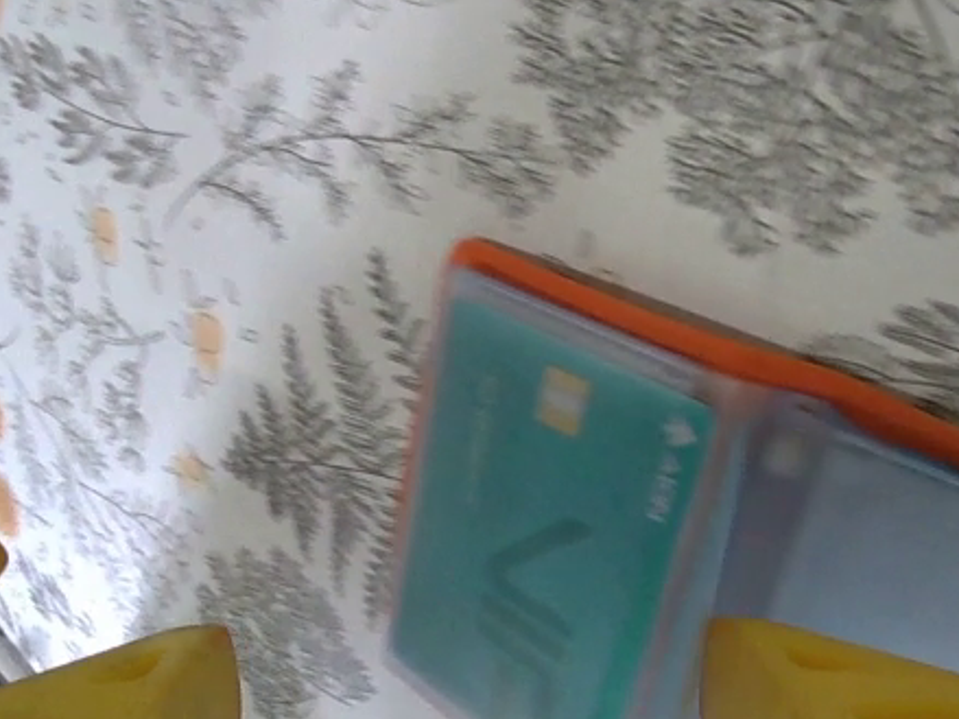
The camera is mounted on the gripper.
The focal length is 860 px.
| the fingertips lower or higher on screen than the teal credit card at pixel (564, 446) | lower |
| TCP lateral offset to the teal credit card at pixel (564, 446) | 1.7 centimetres to the right |
